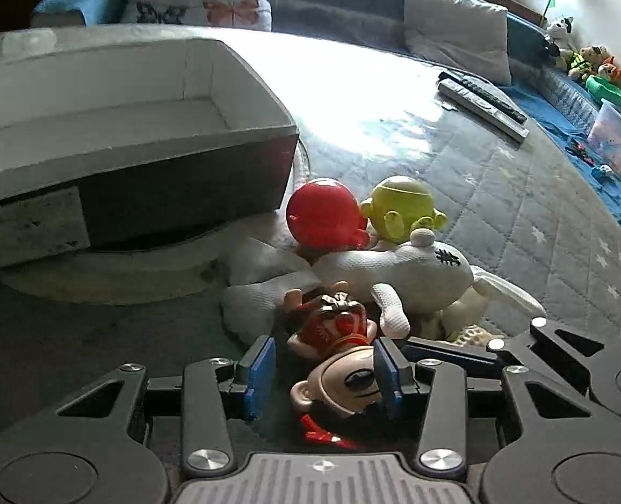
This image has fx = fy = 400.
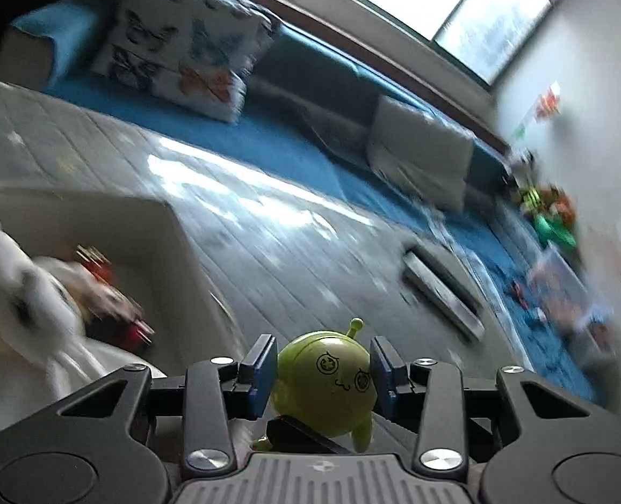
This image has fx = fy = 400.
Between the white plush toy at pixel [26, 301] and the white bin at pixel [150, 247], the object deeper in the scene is the white bin.
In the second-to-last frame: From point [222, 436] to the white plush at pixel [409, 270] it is 18.4 cm.
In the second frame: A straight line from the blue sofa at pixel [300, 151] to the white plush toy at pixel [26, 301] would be 146.3 cm long.
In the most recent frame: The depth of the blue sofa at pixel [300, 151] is 156.5 cm.
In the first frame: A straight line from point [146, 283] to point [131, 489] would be 19.8 cm long.
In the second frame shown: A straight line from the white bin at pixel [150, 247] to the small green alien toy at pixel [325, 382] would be 24.6 cm long.
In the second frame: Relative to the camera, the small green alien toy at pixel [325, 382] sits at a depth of 14.5 cm.
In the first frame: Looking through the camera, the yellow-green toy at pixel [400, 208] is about 27.2 cm away.
